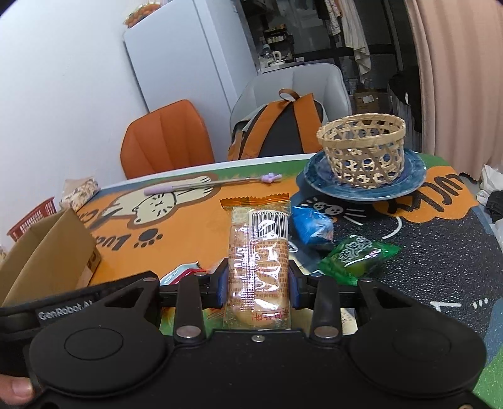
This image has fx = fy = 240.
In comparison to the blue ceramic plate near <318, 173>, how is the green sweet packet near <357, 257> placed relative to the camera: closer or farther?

Closer.

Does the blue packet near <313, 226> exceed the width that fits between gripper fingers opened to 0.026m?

Yes.

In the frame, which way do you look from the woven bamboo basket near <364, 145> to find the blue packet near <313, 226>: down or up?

Down.

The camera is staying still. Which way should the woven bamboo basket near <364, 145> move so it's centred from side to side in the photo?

Left.

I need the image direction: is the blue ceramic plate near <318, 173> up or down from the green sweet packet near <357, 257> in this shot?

Up.

